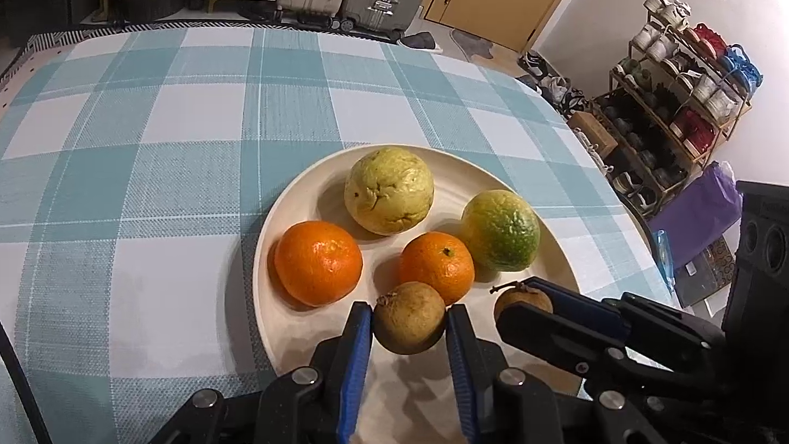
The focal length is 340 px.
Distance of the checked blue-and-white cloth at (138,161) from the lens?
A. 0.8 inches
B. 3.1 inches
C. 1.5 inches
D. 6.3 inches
D

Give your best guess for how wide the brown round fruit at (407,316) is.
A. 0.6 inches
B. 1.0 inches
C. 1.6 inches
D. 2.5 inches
B

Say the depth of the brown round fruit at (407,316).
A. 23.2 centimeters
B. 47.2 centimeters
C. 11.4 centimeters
C

